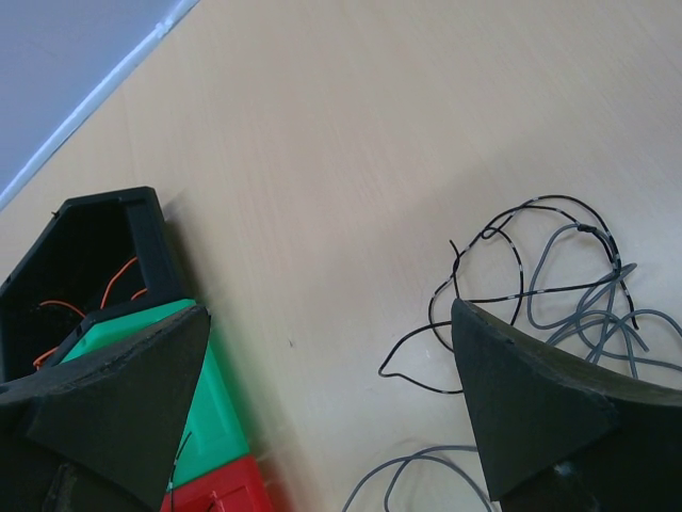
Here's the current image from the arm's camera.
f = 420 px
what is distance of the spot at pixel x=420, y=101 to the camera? That's 271 mm.
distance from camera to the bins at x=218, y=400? The camera is 280 mm from the bins at x=218, y=400.
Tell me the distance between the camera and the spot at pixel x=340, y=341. Roughly 274 mm from the viewpoint.
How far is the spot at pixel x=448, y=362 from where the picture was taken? 236 mm or so.
